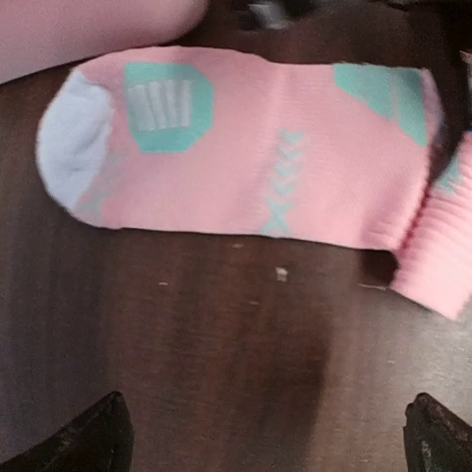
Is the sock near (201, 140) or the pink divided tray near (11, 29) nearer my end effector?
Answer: The sock.
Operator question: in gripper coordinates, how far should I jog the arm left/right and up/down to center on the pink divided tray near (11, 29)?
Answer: 13.4 cm to the left, 14.4 cm up.
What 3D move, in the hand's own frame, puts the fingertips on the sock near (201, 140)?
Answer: 3.2 cm to the left, 7.1 cm up, 9.3 cm forward.
